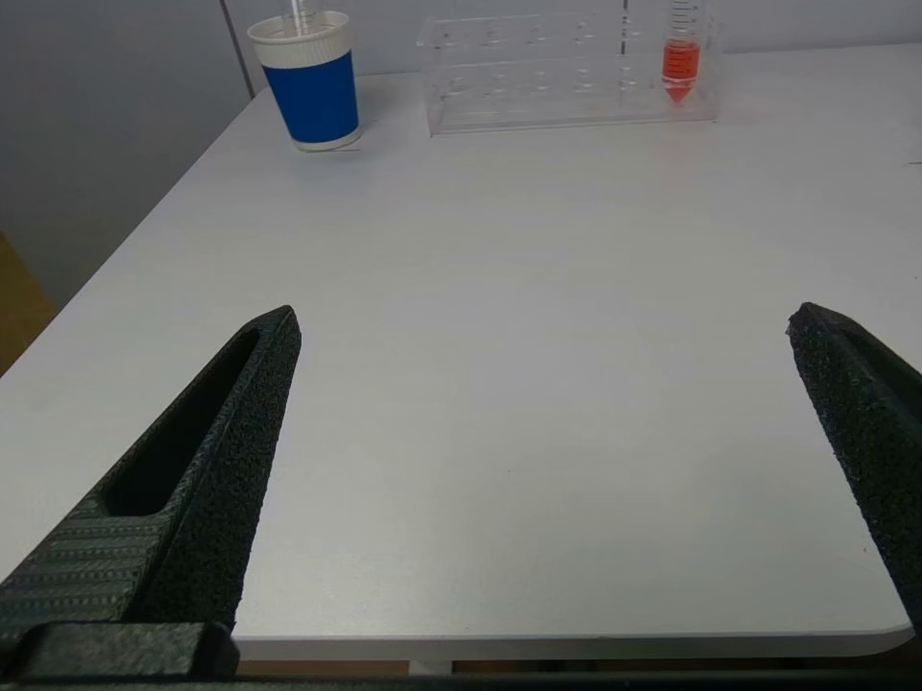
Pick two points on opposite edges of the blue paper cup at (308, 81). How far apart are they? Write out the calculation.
Physical size ≈ 6.3 cm
Edges: (271, 86), (352, 77)
Apparent size = sqrt((352 - 271)^2 + (86 - 77)^2) = 81 px
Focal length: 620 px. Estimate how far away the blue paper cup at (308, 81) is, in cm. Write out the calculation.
Depth = focal length * physical size / apparent size = 620 * 6.3 / 81 = 48.2 cm
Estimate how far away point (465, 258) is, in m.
0.377
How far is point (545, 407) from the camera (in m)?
0.281
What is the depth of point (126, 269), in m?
0.401
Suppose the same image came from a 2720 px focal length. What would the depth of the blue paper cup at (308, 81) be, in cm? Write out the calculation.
Depth = focal length * physical size / apparent size = 2720 * 6.3 / 81 = 211.6 cm
